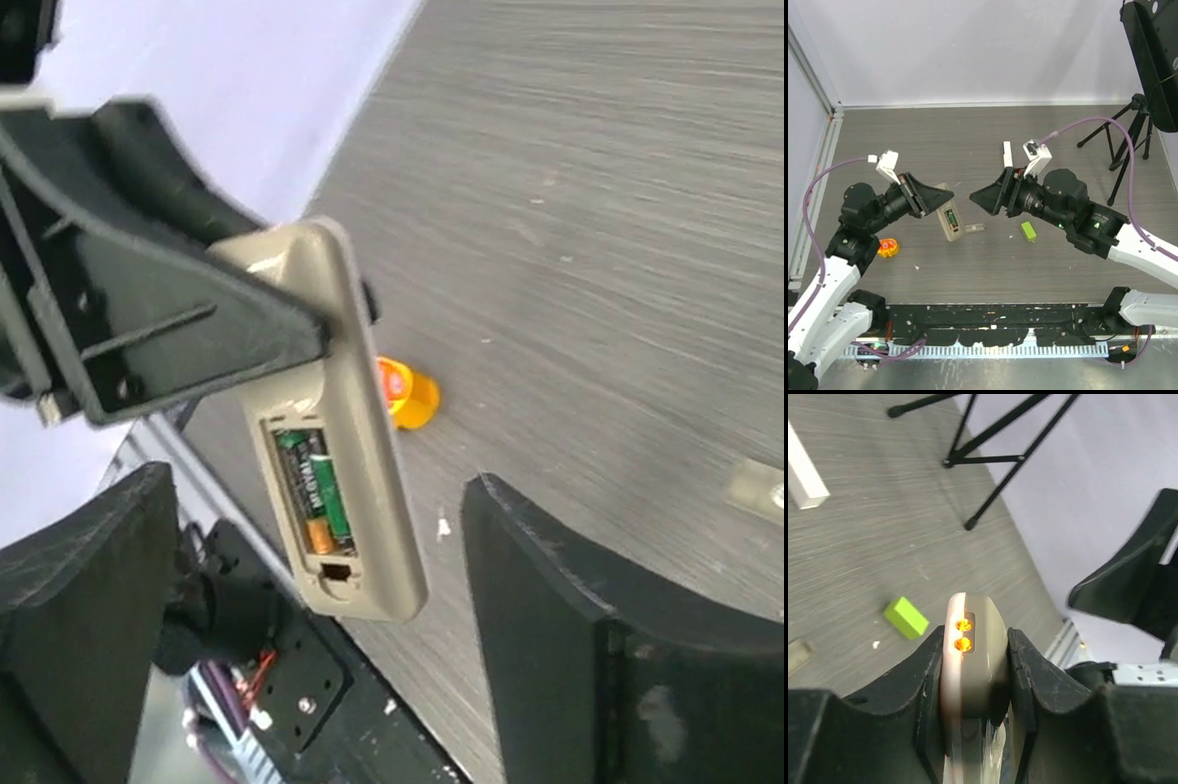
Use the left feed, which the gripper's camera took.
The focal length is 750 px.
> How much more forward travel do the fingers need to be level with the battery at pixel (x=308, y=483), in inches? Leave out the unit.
1.9
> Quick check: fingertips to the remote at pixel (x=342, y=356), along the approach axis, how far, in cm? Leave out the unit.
6.4
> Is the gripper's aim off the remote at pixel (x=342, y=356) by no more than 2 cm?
no
